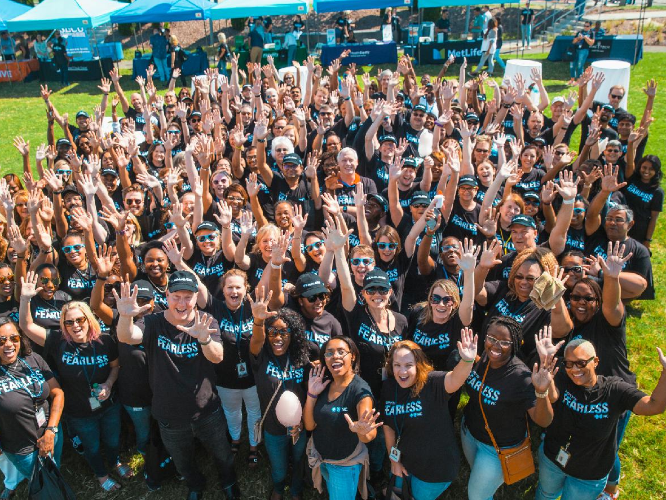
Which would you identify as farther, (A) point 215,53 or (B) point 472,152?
(A) point 215,53

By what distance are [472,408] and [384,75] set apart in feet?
25.7

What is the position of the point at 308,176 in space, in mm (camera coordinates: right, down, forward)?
(-324, -957, 6750)

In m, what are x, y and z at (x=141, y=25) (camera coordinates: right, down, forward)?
(-12.60, -14.74, 33.21)

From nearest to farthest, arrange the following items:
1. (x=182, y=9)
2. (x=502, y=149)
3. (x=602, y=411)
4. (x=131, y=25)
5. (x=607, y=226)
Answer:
(x=602, y=411)
(x=607, y=226)
(x=502, y=149)
(x=182, y=9)
(x=131, y=25)

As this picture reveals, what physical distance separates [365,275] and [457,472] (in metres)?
1.86

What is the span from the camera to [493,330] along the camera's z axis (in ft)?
13.3

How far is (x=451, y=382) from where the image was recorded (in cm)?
393

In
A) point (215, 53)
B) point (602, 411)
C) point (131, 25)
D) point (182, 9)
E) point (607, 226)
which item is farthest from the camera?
point (131, 25)

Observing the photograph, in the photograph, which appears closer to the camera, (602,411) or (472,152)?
(602,411)

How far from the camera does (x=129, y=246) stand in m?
5.47

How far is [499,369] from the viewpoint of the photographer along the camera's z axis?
4.11 metres

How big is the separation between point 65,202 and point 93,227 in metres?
1.22

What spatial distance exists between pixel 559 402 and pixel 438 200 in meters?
2.48

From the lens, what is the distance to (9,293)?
5116 mm

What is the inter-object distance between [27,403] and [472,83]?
981cm

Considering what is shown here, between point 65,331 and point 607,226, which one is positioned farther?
point 607,226

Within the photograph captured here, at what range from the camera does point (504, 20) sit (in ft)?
106

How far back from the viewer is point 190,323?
14.0ft

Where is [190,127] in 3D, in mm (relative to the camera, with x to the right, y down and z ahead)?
(-2771, -2365, 9854)

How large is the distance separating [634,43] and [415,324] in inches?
817

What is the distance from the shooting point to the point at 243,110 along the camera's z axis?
9.80 meters

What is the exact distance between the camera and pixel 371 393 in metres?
4.06
